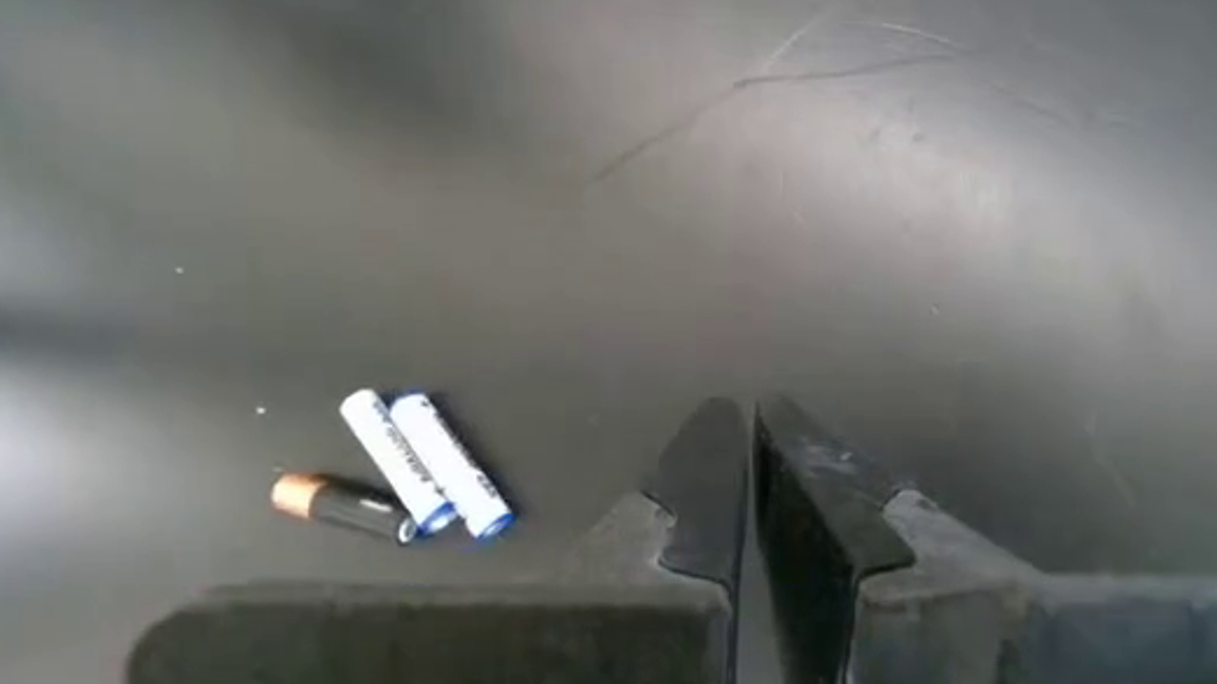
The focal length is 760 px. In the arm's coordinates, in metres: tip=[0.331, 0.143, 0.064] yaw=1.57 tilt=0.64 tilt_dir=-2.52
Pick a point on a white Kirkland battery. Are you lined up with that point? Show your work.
White Kirkland battery: pixel (463, 482)
Spot straight below the gripper: (837, 423)
Error right in the image ≈ -0.089 m
Error up in the image ≈ -0.015 m
Image right, in the arm's axes = (cos(yaw), sin(yaw)) = (cos(1.57), sin(1.57)) = (0.001, 1.000)
Image up, in the arm's axes = (-sin(yaw), cos(yaw)) = (-1.000, 0.001)
Move = error right × image right + error up × image up = -0.089 × (0.001, 1.000) + (-0.015) × (-1.000, 0.001) = (0.015, -0.089) m
Goal = tip + move = (0.331, 0.143) + (0.015, -0.089) = (0.346, 0.054) m
Distance to move = √(0.015² + (-0.089)²) = 0.090 m
Lined up (within 0.02 m)? 0.090 ≥ 0.02, so no
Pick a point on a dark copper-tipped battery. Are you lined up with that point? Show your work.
Dark copper-tipped battery: pixel (309, 496)
Spot straight below the gripper: (837, 423)
Error right in the image ≈ -0.137 m
Error up in the image ≈ -0.021 m
Image right, in the arm's axes = (cos(yaw), sin(yaw)) = (cos(1.57), sin(1.57)) = (0.001, 1.000)
Image up, in the arm's axes = (-sin(yaw), cos(yaw)) = (-1.000, 0.001)
Move = error right × image right + error up × image up = -0.137 × (0.001, 1.000) + (-0.021) × (-1.000, 0.001) = (0.021, -0.137) m
Goal = tip + move = (0.331, 0.143) + (0.021, -0.137) = (0.352, 0.006) m
Distance to move = √(0.021² + (-0.137)²) = 0.139 m
Lined up (within 0.02 m)? 0.139 ≥ 0.02, so no
